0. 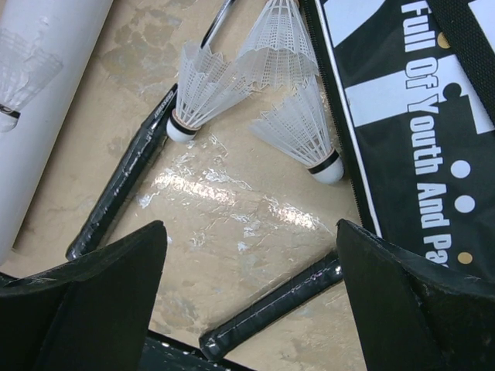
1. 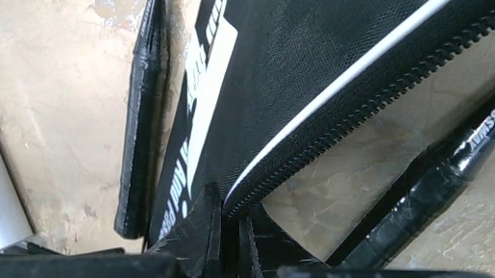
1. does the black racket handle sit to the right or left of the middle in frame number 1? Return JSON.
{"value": "left"}
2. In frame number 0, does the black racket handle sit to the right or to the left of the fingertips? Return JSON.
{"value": "left"}
